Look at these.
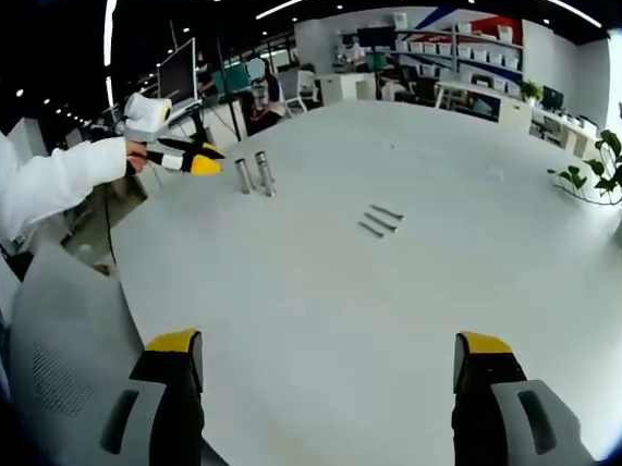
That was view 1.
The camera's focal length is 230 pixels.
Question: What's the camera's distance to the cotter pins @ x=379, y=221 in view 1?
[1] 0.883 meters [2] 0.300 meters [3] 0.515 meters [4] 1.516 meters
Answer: 2

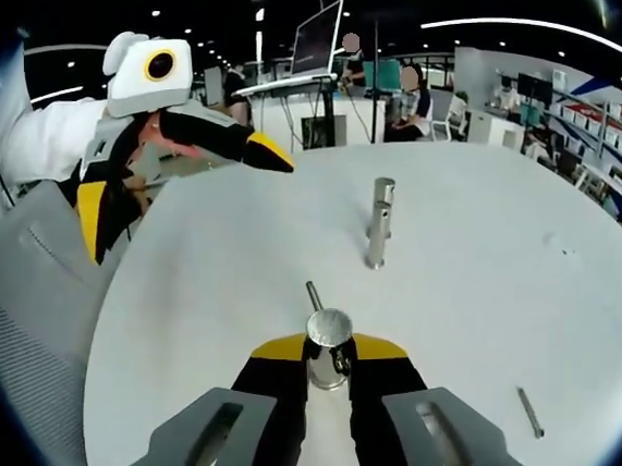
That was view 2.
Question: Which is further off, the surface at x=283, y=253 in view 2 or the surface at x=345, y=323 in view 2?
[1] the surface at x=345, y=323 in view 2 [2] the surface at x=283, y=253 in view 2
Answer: 2

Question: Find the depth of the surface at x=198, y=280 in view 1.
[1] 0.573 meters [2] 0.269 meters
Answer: 2

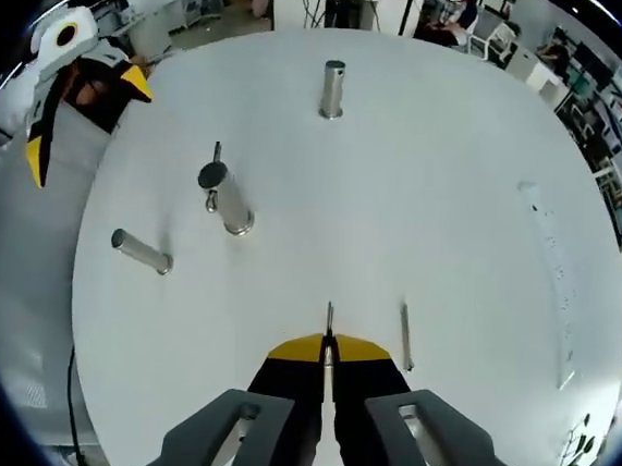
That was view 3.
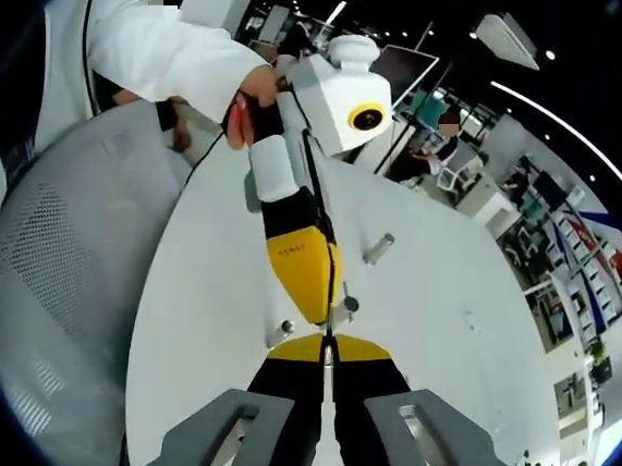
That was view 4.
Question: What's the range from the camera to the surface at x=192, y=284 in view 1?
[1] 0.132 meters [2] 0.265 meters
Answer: 2

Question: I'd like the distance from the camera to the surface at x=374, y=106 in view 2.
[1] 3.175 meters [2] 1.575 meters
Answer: 2

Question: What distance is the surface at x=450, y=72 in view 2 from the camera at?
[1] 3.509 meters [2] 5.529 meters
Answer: 1

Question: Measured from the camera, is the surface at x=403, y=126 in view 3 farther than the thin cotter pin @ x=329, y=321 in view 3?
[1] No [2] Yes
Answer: 2

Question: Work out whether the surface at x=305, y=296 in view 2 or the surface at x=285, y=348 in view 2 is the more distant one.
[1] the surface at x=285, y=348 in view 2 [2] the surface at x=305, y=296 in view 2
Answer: 2

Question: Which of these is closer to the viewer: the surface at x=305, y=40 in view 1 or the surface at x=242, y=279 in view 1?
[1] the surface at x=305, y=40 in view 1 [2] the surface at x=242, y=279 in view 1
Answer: 2

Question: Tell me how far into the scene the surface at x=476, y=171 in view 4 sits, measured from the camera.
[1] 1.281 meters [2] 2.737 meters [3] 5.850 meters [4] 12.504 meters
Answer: 2

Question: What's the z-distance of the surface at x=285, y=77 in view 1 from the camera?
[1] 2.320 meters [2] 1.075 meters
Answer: 1

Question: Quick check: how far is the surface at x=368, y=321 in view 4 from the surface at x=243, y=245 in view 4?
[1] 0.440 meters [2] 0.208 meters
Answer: 2

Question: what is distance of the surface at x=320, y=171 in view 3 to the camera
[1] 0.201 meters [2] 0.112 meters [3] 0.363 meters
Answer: 1

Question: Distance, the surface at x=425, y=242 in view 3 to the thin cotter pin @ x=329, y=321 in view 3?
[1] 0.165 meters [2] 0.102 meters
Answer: 2

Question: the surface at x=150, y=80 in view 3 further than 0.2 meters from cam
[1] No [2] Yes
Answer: 2

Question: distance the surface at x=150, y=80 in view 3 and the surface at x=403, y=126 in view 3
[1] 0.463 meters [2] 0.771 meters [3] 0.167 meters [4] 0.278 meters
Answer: 1

